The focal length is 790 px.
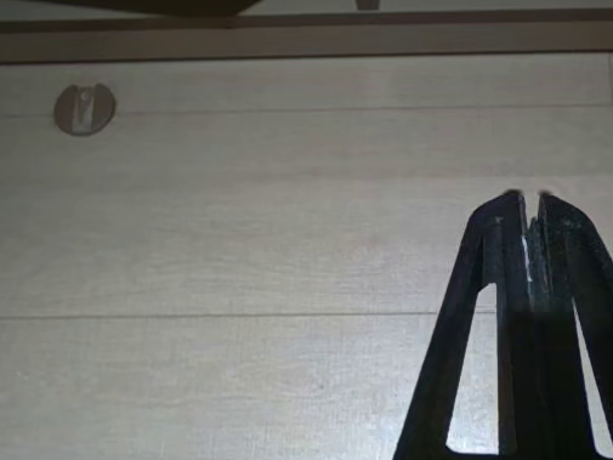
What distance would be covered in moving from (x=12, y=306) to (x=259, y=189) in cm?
23.9

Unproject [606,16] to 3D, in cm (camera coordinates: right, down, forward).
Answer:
(26.2, -18.9, 66.1)

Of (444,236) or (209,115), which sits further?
(209,115)

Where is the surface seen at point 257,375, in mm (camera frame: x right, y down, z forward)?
(-38, 124, 687)

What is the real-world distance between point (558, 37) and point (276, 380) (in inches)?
15.60

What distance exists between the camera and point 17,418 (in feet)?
2.363

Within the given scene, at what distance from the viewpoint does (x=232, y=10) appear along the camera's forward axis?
2.372 ft

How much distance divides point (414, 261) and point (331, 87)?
189 mm

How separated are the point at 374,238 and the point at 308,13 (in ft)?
0.671

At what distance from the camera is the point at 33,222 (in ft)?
2.551

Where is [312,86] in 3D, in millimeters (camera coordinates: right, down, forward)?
(9, -136, 764)

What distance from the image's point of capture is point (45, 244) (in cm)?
76.8

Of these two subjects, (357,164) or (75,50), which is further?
(75,50)

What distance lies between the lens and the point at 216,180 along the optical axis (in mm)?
754

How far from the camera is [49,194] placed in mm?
783

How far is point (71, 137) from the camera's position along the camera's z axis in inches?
31.37

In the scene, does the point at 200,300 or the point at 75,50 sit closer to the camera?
the point at 200,300

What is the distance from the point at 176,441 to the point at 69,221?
0.228m

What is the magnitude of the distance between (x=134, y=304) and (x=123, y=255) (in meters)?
0.047

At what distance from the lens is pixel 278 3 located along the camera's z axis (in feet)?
2.347

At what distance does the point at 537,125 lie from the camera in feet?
2.318
